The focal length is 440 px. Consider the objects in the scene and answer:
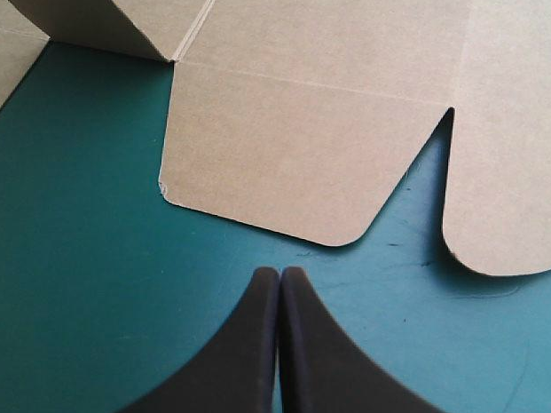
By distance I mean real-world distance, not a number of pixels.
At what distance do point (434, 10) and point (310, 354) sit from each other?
30.1 centimetres

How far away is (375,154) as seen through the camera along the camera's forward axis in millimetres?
256

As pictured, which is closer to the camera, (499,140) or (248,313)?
(248,313)

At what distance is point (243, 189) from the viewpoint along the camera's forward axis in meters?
0.251

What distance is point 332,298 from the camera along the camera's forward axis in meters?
0.223

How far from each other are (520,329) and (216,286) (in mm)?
148

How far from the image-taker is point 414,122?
265 mm

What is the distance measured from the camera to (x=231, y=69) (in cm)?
29.1

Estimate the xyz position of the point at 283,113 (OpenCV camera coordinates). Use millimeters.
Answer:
(5, -59, 273)

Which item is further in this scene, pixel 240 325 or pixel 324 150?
pixel 324 150

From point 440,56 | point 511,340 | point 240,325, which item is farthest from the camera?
point 440,56

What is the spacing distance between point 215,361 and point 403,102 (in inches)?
9.28

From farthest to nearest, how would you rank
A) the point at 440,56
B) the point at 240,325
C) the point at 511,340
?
the point at 440,56 → the point at 511,340 → the point at 240,325

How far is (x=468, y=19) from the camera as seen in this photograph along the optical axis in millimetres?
301

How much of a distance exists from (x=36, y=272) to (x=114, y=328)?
0.056m

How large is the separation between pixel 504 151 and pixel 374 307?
4.60 inches

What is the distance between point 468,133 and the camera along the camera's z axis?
25.8 centimetres

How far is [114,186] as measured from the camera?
25.9 centimetres

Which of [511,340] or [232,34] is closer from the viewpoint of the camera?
[511,340]

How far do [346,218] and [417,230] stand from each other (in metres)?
0.038

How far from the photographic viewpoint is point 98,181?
261 mm

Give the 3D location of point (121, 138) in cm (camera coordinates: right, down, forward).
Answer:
(-9.6, -4.2, 27.3)

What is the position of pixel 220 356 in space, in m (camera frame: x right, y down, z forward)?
(-0.010, 0.026, 0.078)
